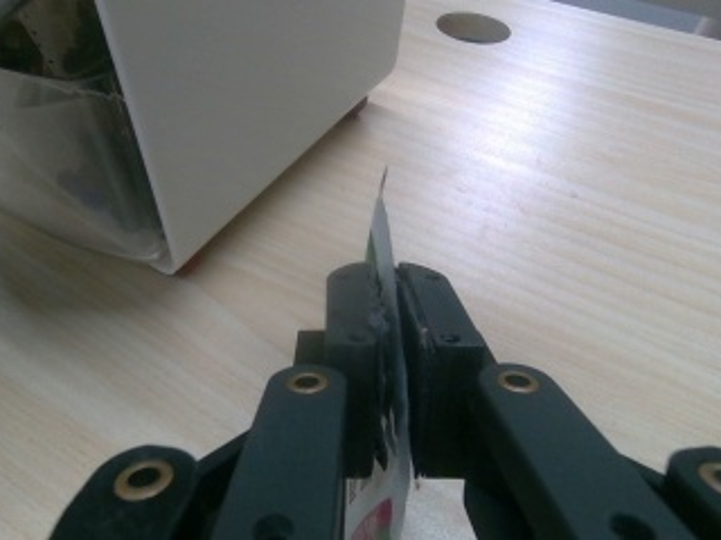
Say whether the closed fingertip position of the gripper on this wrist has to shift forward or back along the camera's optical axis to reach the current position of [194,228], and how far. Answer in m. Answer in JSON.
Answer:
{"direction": "forward", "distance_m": 0.034}

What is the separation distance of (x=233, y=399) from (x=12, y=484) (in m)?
0.059

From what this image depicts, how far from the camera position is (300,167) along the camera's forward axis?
8.46 inches

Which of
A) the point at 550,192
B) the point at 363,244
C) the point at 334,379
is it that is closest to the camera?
the point at 334,379

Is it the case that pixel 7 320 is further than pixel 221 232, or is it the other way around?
pixel 221 232

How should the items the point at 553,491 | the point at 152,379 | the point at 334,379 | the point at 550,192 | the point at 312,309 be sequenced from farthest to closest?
the point at 550,192, the point at 312,309, the point at 152,379, the point at 334,379, the point at 553,491

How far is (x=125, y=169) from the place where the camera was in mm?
120

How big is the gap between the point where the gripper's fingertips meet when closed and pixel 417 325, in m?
0.029

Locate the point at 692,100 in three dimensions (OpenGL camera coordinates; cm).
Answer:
(18.8, 9.6, -28.5)

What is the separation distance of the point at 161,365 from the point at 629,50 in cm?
33.7

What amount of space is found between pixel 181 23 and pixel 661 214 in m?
0.203

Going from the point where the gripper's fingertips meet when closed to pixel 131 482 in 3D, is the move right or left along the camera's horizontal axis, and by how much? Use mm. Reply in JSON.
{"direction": "left", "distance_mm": 30}

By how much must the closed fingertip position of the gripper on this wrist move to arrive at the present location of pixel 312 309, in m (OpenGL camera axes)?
(-0.020, -0.005, -0.054)

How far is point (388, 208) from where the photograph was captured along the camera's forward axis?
0.202 m

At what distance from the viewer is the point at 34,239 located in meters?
0.175

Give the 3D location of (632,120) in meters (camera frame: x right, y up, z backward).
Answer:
(0.143, 0.079, -0.264)

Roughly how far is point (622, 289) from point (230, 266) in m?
0.145

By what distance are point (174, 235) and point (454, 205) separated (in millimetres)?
116

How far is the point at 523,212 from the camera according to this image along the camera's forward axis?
20.8cm

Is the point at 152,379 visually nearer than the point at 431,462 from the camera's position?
No

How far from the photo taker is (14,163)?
0.129 metres

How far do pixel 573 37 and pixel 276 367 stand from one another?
0.305 meters

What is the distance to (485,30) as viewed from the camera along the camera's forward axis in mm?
324

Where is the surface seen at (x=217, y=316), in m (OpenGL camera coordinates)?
(-0.048, -0.015, -0.161)

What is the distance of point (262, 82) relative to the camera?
14.7 cm

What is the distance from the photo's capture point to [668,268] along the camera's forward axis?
0.195 m

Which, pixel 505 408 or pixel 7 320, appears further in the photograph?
pixel 7 320
